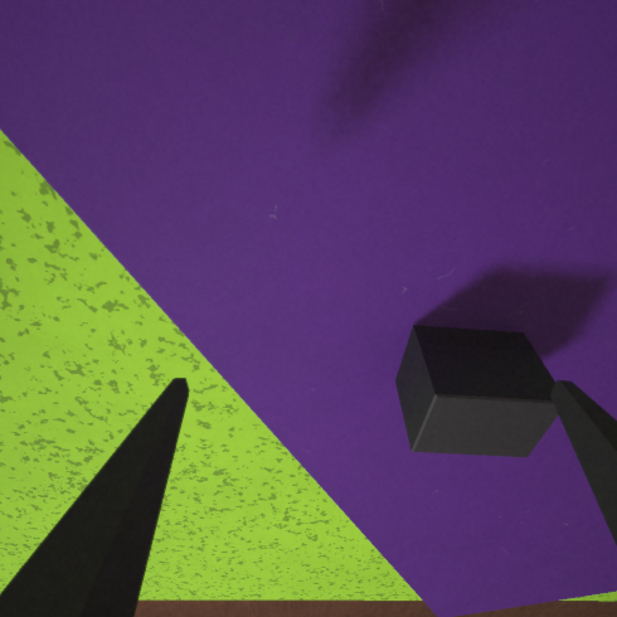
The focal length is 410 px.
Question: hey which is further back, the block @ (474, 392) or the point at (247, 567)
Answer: Looks like the point at (247, 567).

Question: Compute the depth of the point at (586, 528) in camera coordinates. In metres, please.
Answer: It's about 0.319 m away.

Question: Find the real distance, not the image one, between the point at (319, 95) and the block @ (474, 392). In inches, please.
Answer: Roughly 4.8 in in a straight line.

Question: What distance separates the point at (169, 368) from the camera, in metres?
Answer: Somewhere near 0.212 m.

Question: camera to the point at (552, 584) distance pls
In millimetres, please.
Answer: 390 mm or so.

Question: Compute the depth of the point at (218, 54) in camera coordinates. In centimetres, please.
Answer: It's 12.8 cm away.

